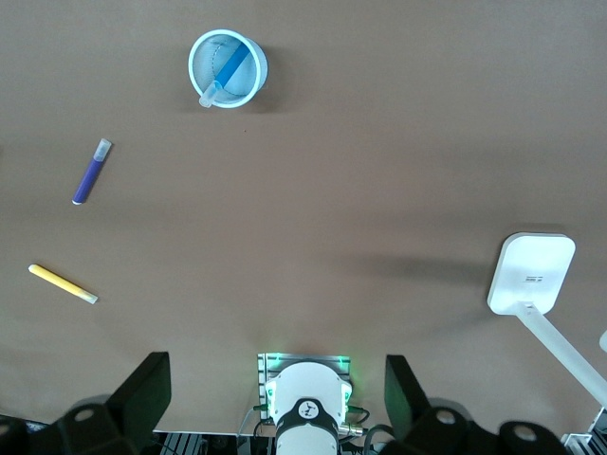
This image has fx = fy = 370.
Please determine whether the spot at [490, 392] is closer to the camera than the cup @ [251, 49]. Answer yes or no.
no

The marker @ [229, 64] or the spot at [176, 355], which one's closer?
the marker @ [229, 64]

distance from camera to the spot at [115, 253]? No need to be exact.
68 cm

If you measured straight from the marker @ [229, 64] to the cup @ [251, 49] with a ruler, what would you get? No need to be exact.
6 cm

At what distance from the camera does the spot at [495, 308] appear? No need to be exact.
68 cm

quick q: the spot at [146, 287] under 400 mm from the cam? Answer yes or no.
no

